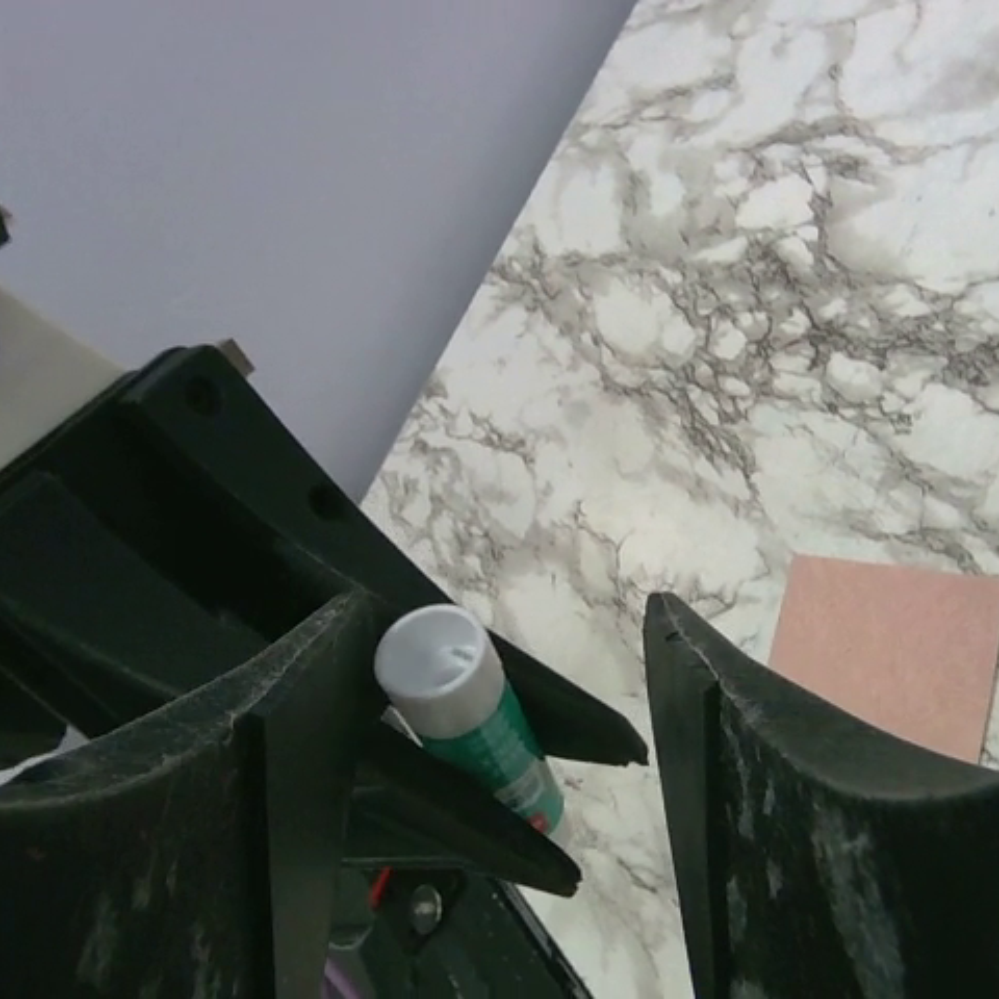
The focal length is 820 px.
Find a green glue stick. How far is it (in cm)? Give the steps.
Location: (436, 660)
Endpoints: (434, 754), (521, 711)
Apparent size = sqrt((521 - 434)^2 + (754 - 711)^2) = 97 px
Actual size ≈ 1.7 cm
Distance from the camera = focal length * actual size / apparent size = 820 * 1.7 / 97 = 14.4 cm
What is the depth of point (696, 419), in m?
0.52
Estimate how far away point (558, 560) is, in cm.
56.8
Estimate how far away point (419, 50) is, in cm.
67.2
